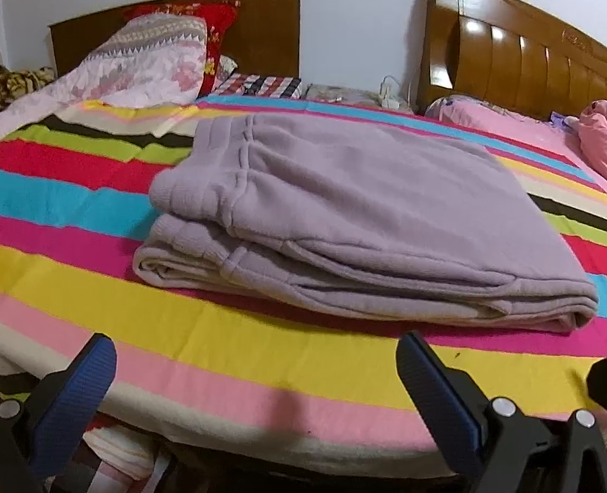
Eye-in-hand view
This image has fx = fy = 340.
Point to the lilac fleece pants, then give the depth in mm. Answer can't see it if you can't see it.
[363, 215], 194 mm

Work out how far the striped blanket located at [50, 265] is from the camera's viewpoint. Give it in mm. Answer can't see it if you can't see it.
200 mm

